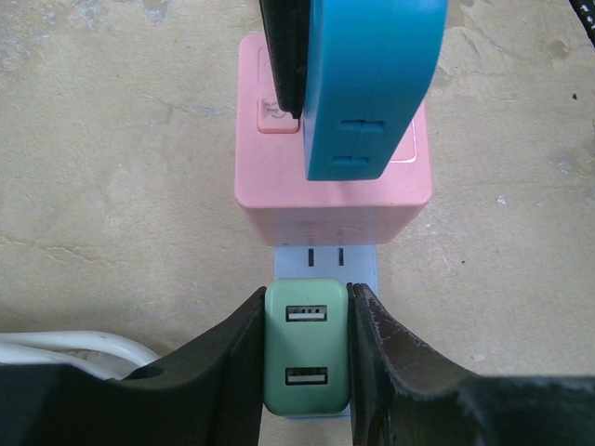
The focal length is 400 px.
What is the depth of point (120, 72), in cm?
21.7
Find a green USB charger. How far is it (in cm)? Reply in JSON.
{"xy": [306, 357], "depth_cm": 11.7}
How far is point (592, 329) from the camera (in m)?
0.198
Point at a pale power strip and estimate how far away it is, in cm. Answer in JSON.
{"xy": [359, 263], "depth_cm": 16.9}
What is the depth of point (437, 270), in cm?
20.0
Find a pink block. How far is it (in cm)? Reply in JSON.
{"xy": [331, 190], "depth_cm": 11.7}
